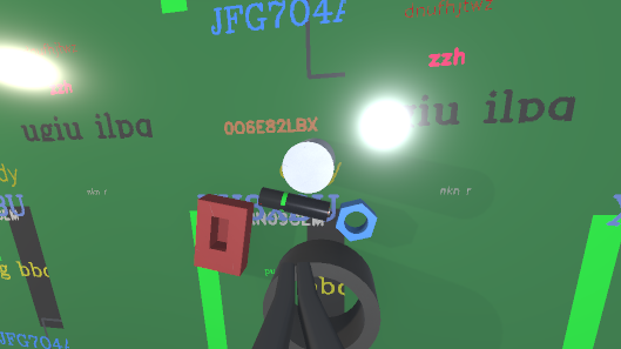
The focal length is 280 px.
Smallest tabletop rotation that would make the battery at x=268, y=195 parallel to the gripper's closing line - 12 degrees
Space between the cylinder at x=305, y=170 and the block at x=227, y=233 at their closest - 2.2 inches
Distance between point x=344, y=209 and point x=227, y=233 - 4.8 inches
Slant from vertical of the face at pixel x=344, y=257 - 0 degrees
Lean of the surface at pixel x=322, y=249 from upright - 0 degrees
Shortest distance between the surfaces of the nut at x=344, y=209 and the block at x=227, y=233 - 3.2 inches
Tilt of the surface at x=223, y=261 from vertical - 90 degrees
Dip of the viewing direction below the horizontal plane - 78 degrees
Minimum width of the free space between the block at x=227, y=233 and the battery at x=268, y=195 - 0.3 inches
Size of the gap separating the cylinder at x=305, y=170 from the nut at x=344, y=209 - 1.2 inches
